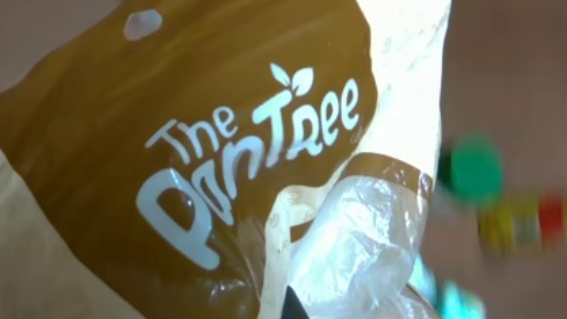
Judging from the image, how far is the spot at pixel column 491, row 2 from the spot at pixel column 552, row 232? Measure in millimetres. Answer in JSON.
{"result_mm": 338}
In this picture, how far from the camera is the spot at pixel column 507, row 224? Measure in millimetres. Answer in JSON.
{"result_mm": 523}
The spot at pixel column 552, row 232 or the spot at pixel column 484, row 72: which one is farther away from the camera? Answer in JSON.
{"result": "spot at pixel column 484, row 72"}
Of the spot at pixel column 491, row 2 and the spot at pixel column 552, row 198, which lies nearer to the camera? Answer in JSON.
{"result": "spot at pixel column 552, row 198"}
Camera distance of the spot at pixel column 506, row 105? Measure in millimetres. Answer in JSON.
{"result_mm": 617}
Depth to the spot at pixel column 510, row 242, please. Measure in millimetres. Answer in JSON.
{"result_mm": 529}
